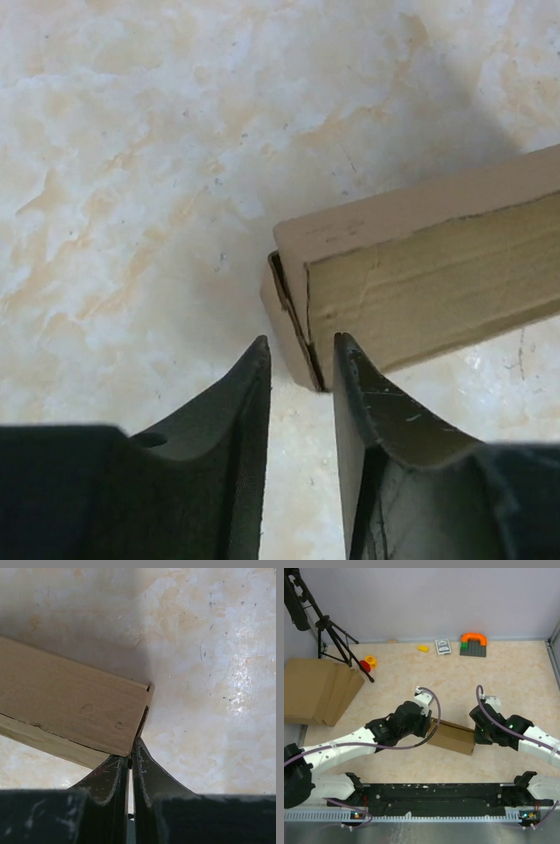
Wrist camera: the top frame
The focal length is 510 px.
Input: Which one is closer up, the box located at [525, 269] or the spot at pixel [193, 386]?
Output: Pretty sure it's the box located at [525, 269].
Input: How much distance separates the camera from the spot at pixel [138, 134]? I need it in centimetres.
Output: About 26.0 cm.
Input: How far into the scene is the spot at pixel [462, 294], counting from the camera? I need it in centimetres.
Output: The depth is 17.0 cm.
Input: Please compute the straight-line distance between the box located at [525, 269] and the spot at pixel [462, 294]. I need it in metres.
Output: approx 0.025 m
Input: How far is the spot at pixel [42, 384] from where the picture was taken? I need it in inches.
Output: Around 9.9 in.
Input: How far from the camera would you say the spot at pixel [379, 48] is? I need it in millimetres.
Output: 273 mm.
